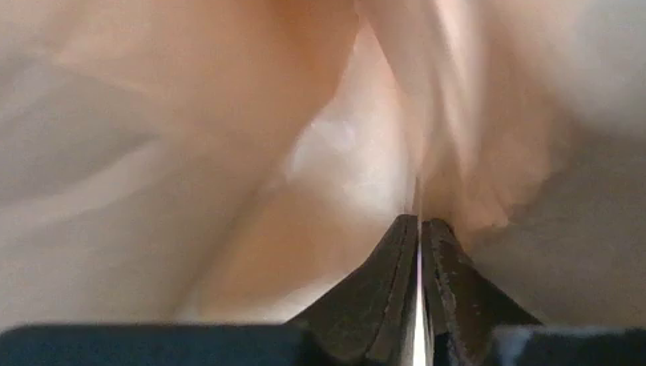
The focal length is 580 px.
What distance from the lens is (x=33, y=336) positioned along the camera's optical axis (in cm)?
3.7

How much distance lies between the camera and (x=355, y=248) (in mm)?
168

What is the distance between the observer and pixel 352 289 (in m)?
0.10

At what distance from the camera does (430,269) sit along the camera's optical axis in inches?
4.22

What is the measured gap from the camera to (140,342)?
0.119 feet

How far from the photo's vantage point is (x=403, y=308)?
0.297ft

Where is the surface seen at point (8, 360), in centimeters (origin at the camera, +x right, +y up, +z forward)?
(-1.8, -1.0, 3.7)

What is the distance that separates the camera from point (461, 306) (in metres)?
0.09

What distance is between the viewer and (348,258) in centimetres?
16.8

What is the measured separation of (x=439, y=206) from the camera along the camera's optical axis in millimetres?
149
